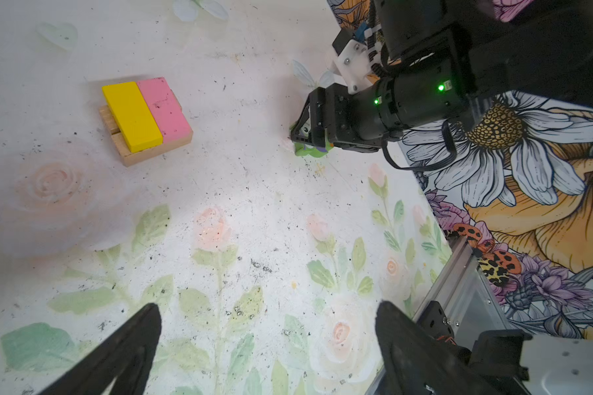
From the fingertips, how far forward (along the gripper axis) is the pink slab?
7.1 in
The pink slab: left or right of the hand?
left
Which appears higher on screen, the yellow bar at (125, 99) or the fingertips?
the yellow bar at (125, 99)
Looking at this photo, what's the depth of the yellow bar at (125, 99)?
8.4 in
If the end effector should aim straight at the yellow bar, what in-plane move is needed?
left by 5.3 in, up by 2.5 in
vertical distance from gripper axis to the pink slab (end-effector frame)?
up by 2.2 in
